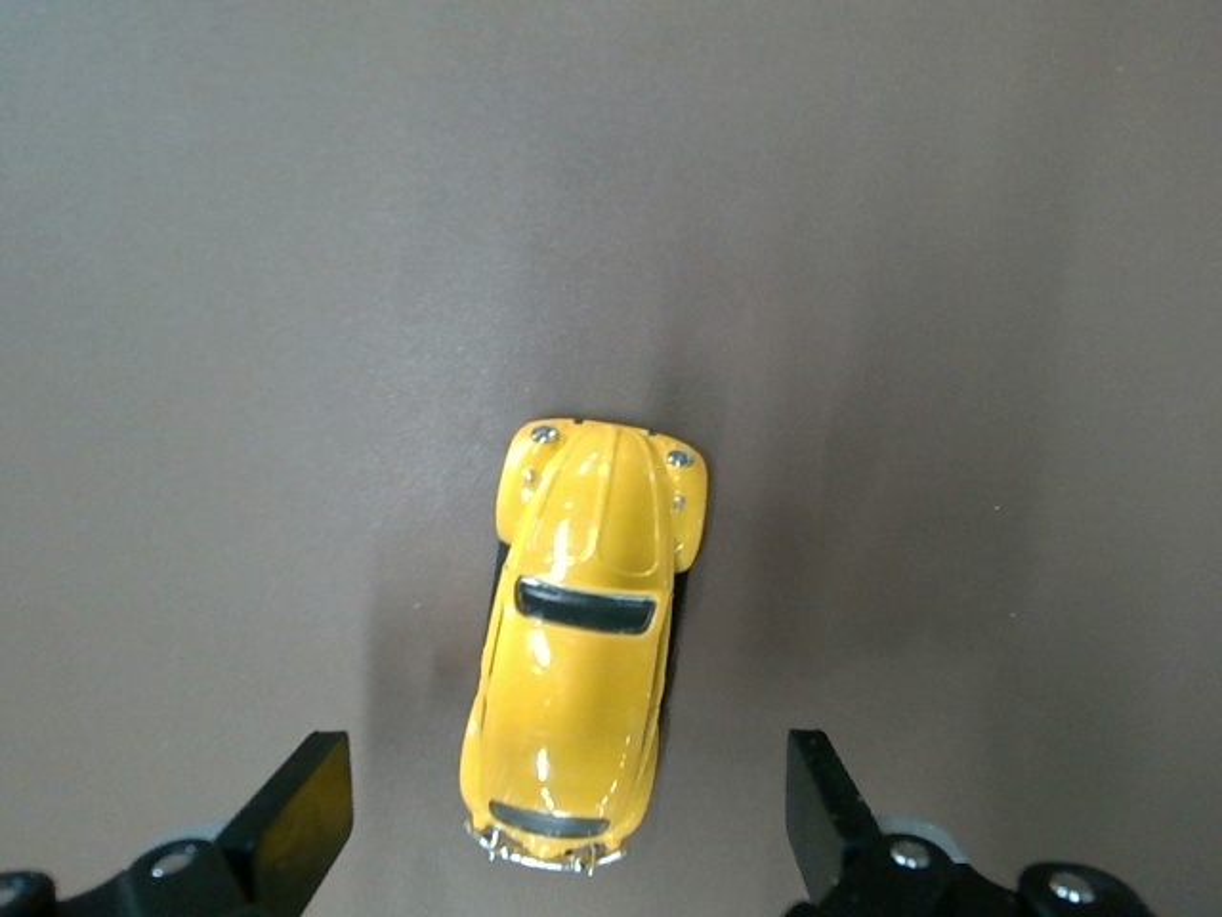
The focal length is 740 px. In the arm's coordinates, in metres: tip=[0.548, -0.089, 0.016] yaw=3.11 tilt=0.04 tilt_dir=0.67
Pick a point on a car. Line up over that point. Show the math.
Car: at (583, 640)
Where the gripper would land: (570, 746)
Error right in the picture ≈ 0.004 m
Error up in the picture ≈ 0.027 m
Picture right, in the arm's axes = (cos(yaw), sin(yaw)) = (cos(3.11), sin(3.11)) = (-1.000, 0.032)
Picture up, in the arm's axes = (-sin(yaw), cos(yaw)) = (-0.032, -1.000)
Move = error right × picture right + error up × picture up = 0.004 × (-1.000, 0.032) + 0.027 × (-0.032, -1.000) = (-0.005, -0.027) m
Target = tip + move = (0.548, -0.089) + (-0.005, -0.027) = (0.543, -0.116) m
Length of the move = √((-0.005)² + (-0.027)²) = 0.027 m
Lined up before the move (within 0.02 m)? 0.027 ≥ 0.02, so no
